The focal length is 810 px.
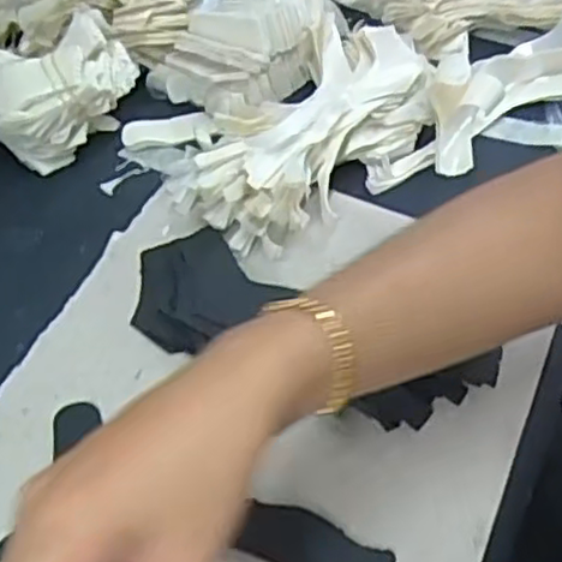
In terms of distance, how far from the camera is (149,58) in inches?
23.37

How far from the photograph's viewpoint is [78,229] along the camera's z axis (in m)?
0.535

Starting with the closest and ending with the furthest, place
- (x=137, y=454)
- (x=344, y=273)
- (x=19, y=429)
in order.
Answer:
(x=137, y=454)
(x=344, y=273)
(x=19, y=429)

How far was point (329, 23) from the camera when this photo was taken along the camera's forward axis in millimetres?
571

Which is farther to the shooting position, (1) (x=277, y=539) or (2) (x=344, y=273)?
(1) (x=277, y=539)

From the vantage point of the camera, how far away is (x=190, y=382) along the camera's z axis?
28.6cm

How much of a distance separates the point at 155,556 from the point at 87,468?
3.6 centimetres

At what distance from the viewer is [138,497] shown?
0.847 ft

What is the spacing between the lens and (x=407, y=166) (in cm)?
54.8

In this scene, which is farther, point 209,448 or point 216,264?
point 216,264

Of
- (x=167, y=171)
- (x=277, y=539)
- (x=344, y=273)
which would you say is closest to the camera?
(x=344, y=273)

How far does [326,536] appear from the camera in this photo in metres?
0.406

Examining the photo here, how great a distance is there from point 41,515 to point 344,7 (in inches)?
20.16

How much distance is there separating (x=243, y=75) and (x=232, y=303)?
180 mm

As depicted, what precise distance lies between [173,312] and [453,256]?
0.188 metres

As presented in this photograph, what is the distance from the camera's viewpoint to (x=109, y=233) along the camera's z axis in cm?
52.5

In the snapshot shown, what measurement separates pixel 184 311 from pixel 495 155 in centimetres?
24.6

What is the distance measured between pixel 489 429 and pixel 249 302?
14.9 cm

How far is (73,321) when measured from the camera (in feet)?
1.599

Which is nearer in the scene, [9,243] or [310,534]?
[310,534]

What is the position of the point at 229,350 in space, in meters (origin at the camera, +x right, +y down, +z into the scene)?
(-0.019, 0.025, 0.299)

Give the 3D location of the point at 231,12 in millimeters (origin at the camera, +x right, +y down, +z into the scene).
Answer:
(-37, -196, 576)

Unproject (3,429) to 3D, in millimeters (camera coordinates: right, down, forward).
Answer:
(-152, 80, 450)
